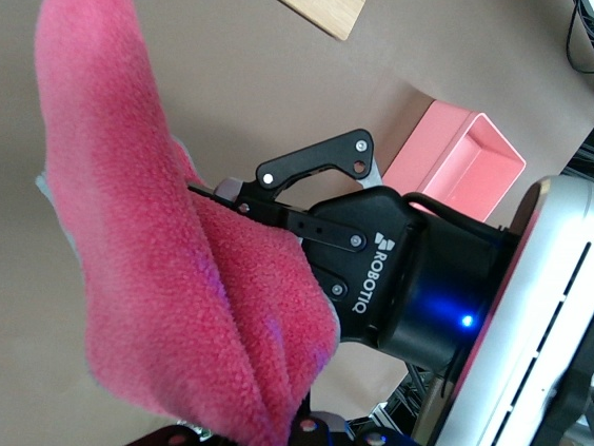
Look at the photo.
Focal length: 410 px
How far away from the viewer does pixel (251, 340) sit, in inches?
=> 5.1 inches
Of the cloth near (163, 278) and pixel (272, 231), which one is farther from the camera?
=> Pixel (272, 231)
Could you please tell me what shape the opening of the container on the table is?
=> Roughly rectangular
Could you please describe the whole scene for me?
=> A black Robotiq gripper with a glowing blue light is holding a fuzzy pink cloth above a plain greyish-beige surface. A pink open box sits behind the gripper, and part of a light wooden object is visible at the top edge. Some dark cables can be seen around the right and lower edges.
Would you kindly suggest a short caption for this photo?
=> Robot gripper holding a fuzzy cloth
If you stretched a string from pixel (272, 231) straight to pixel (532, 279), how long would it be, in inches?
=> 4.0 inches
